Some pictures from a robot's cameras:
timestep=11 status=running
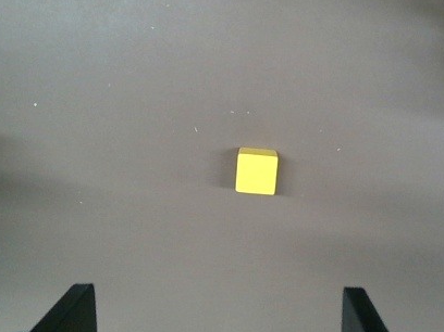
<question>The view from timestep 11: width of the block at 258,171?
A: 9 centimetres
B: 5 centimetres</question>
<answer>B</answer>
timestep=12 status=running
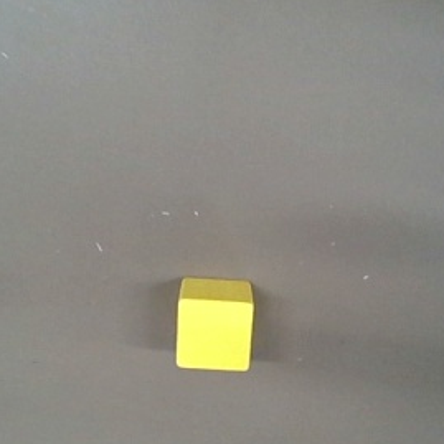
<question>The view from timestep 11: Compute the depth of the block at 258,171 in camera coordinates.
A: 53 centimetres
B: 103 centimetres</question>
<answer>A</answer>
